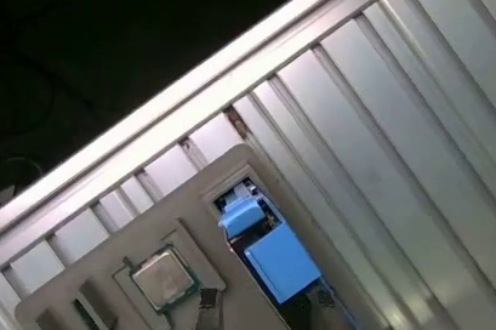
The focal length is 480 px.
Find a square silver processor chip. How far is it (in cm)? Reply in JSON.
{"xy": [163, 279], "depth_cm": 32.8}
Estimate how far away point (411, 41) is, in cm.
35.9
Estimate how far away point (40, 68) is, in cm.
117.5
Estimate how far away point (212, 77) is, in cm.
35.3
